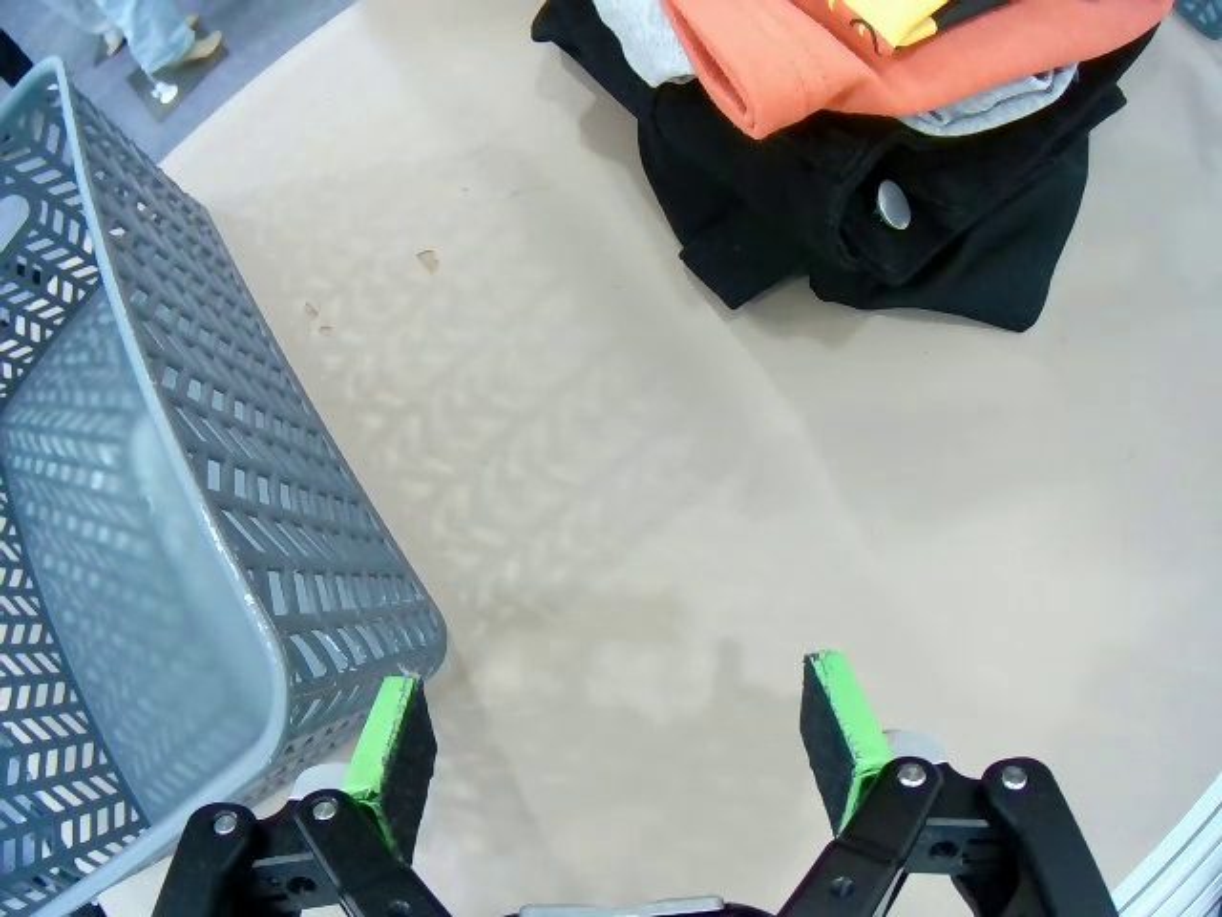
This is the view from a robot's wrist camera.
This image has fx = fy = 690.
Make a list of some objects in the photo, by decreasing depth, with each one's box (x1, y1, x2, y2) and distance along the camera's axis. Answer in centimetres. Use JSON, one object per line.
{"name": "gray plastic basket", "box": [0, 61, 445, 915], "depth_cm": 26.7}
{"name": "black folded garment", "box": [533, 0, 1153, 331], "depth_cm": 18.9}
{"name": "gray folded garment", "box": [594, 0, 693, 86], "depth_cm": 18.2}
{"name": "gray folded garment", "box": [899, 65, 1077, 138], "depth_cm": 15.4}
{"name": "orange folded shirt", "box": [664, 0, 1172, 139], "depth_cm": 14.4}

